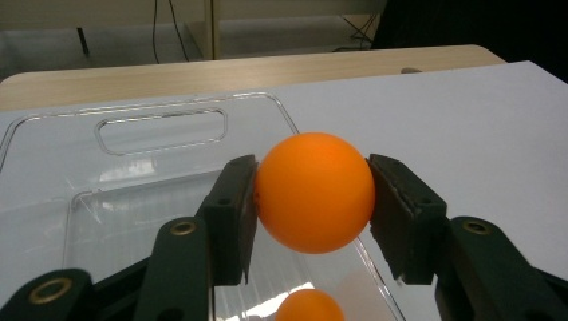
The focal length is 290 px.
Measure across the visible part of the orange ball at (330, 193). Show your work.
Real size ≈ 3.5 cm
Opposite edges: (255, 193), (375, 193)
Apparent size = 375 − 255 = 120 px
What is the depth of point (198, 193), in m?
0.237
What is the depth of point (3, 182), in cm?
17.1
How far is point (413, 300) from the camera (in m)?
0.208
